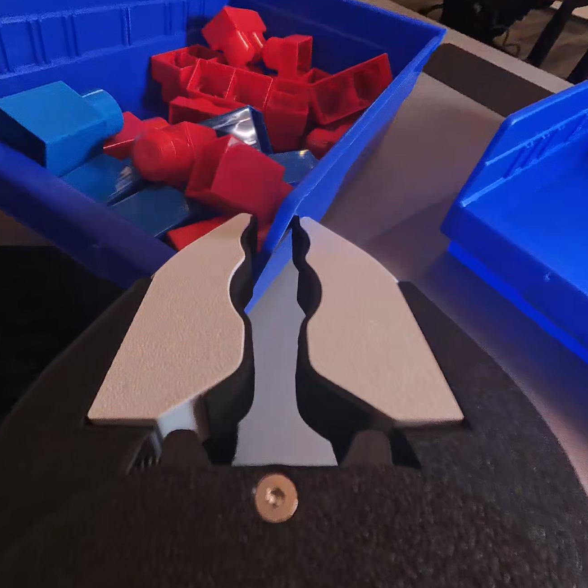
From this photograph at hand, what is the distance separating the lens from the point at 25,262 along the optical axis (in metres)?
0.189

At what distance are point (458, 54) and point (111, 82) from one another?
0.509 meters

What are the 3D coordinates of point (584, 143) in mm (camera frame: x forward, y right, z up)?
(337, 271, 144)

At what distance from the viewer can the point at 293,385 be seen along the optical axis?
0.654 ft

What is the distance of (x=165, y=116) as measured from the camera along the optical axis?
28.6 centimetres

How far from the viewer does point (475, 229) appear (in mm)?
224

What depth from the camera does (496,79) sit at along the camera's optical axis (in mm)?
469

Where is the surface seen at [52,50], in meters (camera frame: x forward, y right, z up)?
(0.197, -0.149, 0.151)

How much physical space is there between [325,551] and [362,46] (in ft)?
1.123

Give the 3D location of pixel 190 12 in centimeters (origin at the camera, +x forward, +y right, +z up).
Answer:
(27.1, -8.7, 23.9)

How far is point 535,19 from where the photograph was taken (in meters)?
3.084

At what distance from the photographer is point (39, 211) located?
14.4 centimetres

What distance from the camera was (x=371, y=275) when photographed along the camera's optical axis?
9.9cm

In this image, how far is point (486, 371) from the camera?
0.076m

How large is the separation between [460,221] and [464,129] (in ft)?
0.708

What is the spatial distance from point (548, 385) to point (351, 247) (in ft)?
0.603
